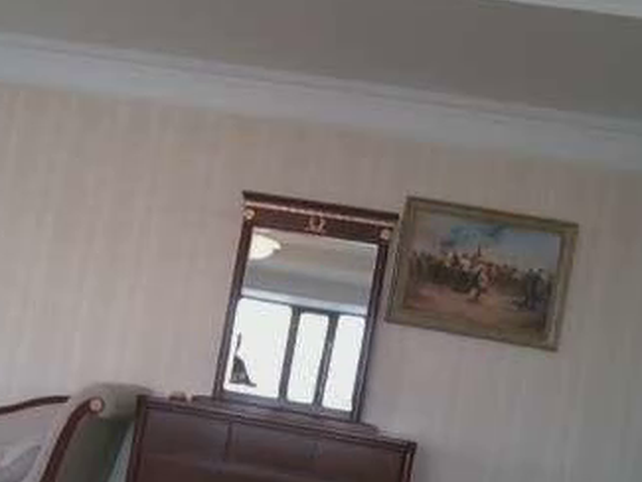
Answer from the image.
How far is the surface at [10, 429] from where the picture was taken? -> 3.45 metres
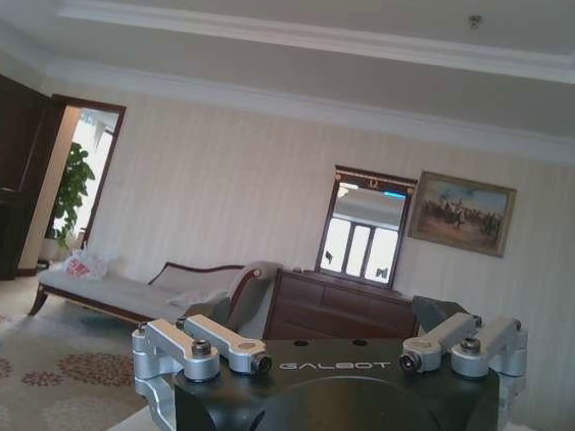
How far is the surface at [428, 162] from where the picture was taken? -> 3.55 metres
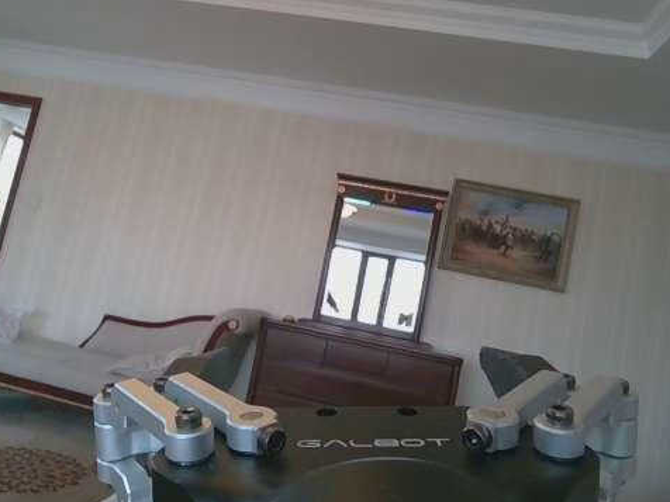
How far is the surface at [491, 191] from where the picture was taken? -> 3.63 metres
